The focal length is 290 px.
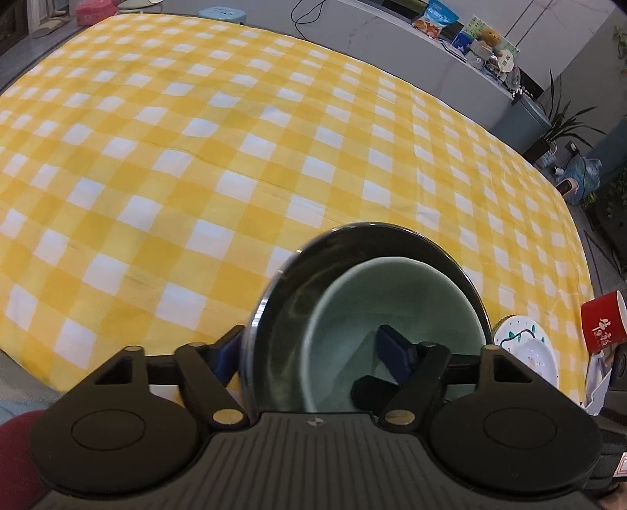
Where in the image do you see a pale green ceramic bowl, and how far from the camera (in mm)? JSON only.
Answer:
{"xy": [396, 314], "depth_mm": 134}

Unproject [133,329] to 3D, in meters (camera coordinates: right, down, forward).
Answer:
(-0.119, 0.044, 0.162)

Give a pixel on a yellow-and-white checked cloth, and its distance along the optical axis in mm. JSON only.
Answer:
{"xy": [196, 157], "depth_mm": 234}

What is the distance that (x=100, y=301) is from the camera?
16.0cm

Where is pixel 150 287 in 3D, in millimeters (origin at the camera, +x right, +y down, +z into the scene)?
(-113, 17, 177)

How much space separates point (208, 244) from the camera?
20.5 centimetres

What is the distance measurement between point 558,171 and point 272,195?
2.516m

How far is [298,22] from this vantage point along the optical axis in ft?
3.838

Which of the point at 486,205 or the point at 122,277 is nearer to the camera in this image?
the point at 122,277

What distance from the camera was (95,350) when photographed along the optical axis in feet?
0.478

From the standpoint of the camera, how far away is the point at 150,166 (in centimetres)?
21.5

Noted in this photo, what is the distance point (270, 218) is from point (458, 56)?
1701 millimetres

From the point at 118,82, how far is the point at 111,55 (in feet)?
0.336

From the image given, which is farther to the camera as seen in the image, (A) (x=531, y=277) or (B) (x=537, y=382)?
(A) (x=531, y=277)

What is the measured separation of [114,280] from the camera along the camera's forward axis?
0.169 meters

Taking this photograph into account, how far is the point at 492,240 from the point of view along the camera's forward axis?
322mm

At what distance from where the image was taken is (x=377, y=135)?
0.329m

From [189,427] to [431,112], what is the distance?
52.1 cm

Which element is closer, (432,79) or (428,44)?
(428,44)
